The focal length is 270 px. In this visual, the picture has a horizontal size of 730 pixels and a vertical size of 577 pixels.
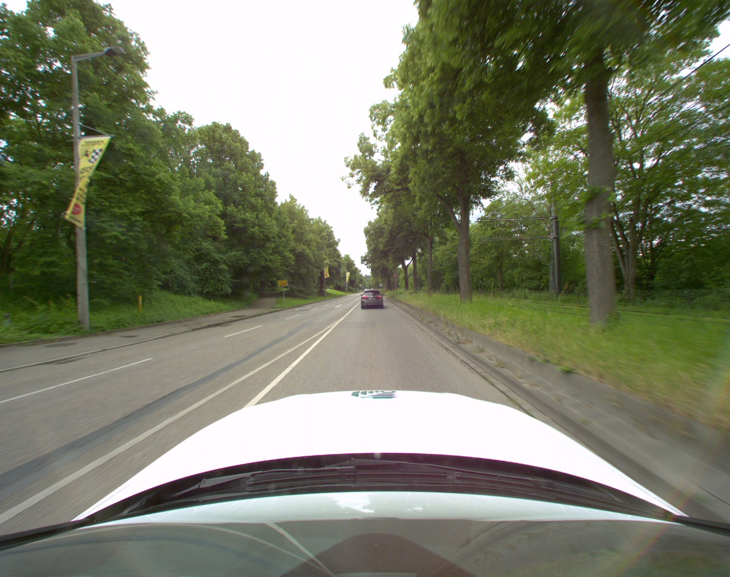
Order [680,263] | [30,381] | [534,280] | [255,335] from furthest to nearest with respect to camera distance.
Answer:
[534,280], [680,263], [255,335], [30,381]

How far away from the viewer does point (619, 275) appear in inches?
848

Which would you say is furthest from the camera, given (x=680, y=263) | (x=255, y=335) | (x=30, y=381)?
(x=680, y=263)

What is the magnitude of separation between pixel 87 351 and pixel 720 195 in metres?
36.8

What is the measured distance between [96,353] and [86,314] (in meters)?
4.65

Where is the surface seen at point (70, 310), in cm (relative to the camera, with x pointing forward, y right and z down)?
(1115, -1224, 94)

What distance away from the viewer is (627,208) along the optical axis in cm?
2140

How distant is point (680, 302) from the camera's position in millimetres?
14994

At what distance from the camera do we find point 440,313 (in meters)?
10.8

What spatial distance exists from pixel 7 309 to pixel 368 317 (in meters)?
15.2

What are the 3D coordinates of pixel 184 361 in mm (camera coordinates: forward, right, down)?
(6061, -4119, 1642)

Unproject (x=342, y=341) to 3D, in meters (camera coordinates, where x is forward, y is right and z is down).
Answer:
(8.11, -0.82, 1.60)

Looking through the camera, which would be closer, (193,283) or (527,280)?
(193,283)

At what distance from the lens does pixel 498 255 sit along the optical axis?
121ft

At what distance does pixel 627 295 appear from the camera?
18006mm

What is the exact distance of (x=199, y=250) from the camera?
2404cm

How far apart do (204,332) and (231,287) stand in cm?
1837

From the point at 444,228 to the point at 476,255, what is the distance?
3037 cm

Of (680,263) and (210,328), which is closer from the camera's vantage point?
(210,328)

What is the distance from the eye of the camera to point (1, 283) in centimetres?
1376

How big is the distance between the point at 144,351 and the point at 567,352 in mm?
9930

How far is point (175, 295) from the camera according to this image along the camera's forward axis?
21.3 m
